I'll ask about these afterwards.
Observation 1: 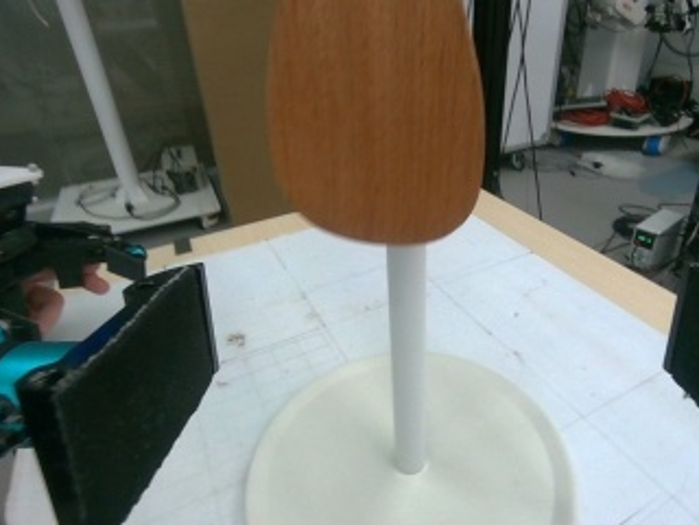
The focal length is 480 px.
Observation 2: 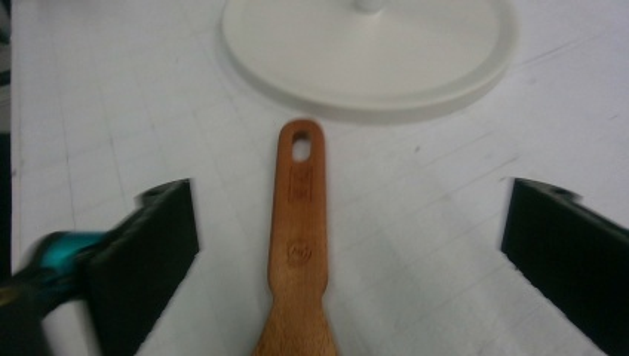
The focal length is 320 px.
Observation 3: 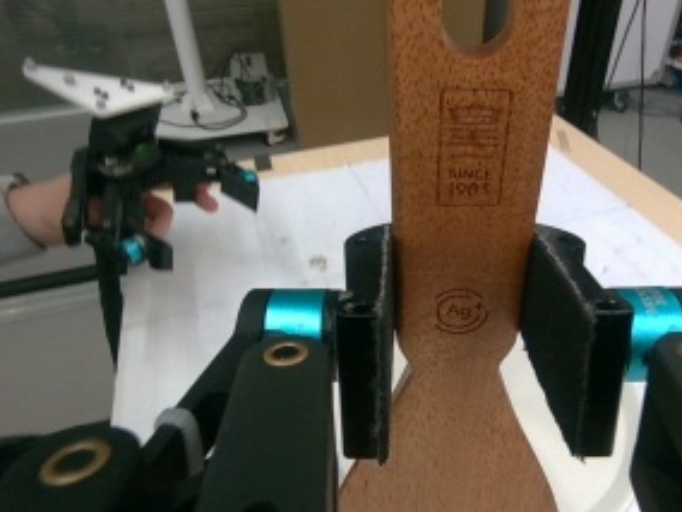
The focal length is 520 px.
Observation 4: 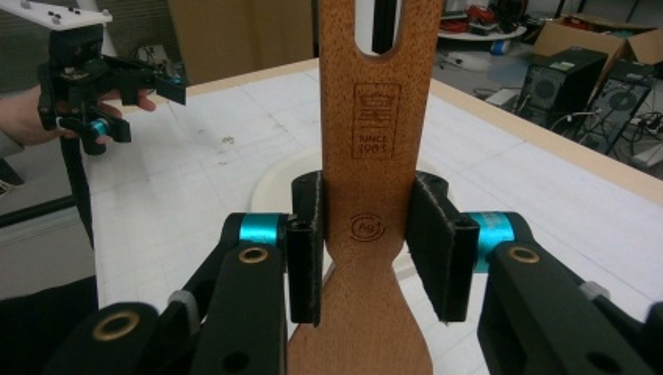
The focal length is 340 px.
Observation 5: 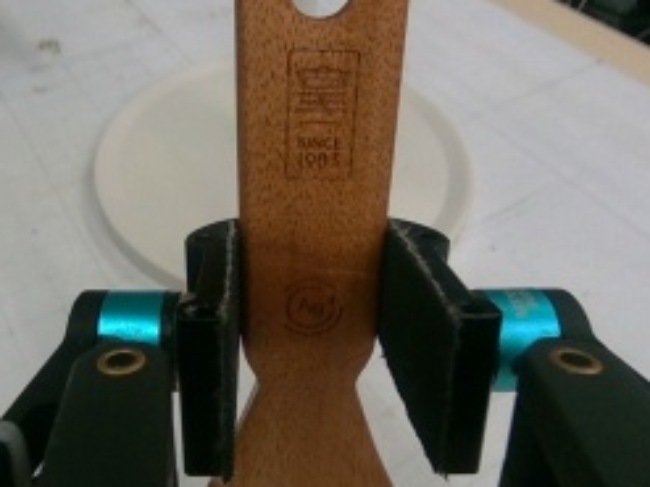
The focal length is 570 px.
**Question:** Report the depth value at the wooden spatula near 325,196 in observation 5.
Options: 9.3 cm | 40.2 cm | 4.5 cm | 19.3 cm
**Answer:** 9.3 cm

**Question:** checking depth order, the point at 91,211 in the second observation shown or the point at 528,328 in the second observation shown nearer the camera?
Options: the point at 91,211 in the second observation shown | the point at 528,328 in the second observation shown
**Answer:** the point at 528,328 in the second observation shown

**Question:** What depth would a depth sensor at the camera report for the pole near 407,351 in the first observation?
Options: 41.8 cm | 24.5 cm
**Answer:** 24.5 cm

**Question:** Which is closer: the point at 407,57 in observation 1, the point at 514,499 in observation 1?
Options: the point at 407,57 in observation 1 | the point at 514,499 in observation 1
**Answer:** the point at 407,57 in observation 1

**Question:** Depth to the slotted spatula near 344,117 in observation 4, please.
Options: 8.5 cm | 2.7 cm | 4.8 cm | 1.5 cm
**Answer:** 8.5 cm

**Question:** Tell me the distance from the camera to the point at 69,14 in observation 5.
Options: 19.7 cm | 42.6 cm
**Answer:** 42.6 cm

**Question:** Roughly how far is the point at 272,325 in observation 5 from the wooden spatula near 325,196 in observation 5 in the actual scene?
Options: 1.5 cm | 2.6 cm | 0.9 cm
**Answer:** 2.6 cm

